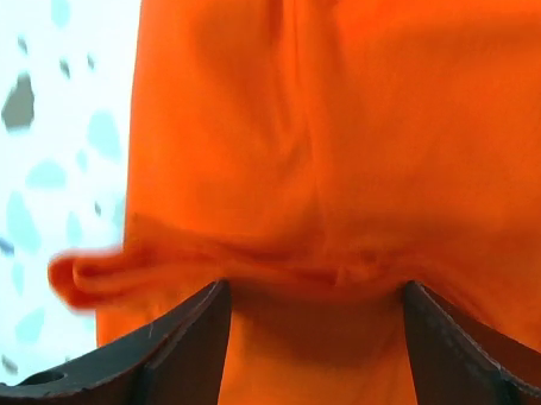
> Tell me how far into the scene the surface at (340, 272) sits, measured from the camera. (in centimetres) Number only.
15.3
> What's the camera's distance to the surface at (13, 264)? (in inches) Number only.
8.6
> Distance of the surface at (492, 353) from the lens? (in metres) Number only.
0.082
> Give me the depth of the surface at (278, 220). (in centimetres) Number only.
15.4
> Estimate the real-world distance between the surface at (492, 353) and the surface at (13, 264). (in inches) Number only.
8.2
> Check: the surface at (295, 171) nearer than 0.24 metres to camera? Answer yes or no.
yes
